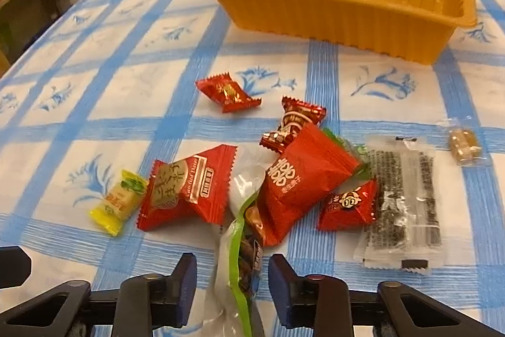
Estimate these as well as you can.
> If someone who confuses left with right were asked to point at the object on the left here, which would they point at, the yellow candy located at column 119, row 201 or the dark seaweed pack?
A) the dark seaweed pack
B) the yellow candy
A
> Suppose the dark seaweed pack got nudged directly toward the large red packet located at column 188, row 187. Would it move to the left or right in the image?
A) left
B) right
A
